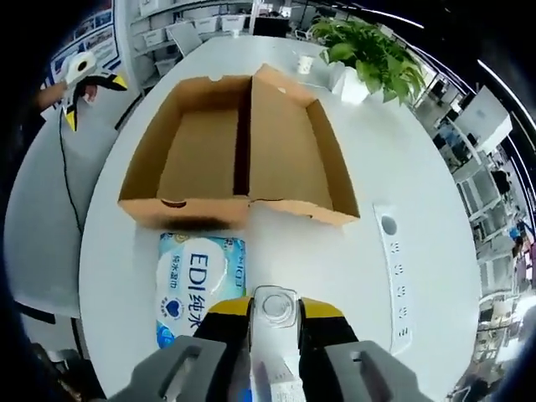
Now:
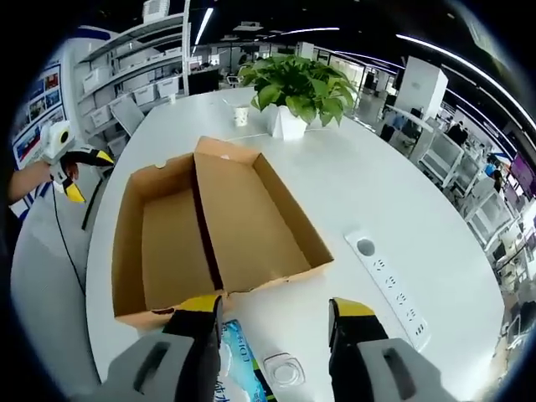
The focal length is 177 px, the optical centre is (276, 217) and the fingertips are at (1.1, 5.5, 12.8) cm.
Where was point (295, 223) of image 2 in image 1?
[333, 172]
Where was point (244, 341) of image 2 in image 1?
[244, 264]
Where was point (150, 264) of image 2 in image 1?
[173, 164]
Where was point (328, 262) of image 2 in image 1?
[354, 216]
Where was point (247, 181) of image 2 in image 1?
[298, 120]
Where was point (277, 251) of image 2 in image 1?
[309, 185]
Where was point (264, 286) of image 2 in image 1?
[290, 204]
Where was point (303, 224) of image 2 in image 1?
[341, 175]
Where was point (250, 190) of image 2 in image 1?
[300, 127]
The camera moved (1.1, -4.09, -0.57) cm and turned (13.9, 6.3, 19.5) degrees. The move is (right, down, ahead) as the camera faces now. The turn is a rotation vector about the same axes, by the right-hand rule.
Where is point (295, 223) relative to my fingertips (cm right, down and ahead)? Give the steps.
In image 1: (333, 172)
Lens distortion: too large to triangulate
Estimated depth ≈ 30.8 cm
Right of the camera = (x - centre x) * depth / focal length = (295 - 276) * 30.8 / 177 = 3.3 cm
Down from the camera = (y - centre y) * depth / focal length = (223 - 217) * 30.8 / 177 = 1.0 cm
From the fingertips = (right, down, depth) - fingertips = (3.3, 1.0, 30.8) - (1.1, 5.5, 12.8) = (2.2, -4.5, 18.0) cm
Between the fingers? no
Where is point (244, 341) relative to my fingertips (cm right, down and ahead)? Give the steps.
In image 1: (244, 264)
Lens distortion: too large to triangulate
Estimated depth ≈ 17.7 cm
Right of the camera ≈ -3.9 cm
Down from the camera ≈ 15.3 cm
From the fingertips = (right, down, depth) - fingertips = (-3.9, 15.3, 17.7) - (1.1, 5.5, 12.8) = (-5.0, 9.8, 4.9) cm
Between the fingers? no
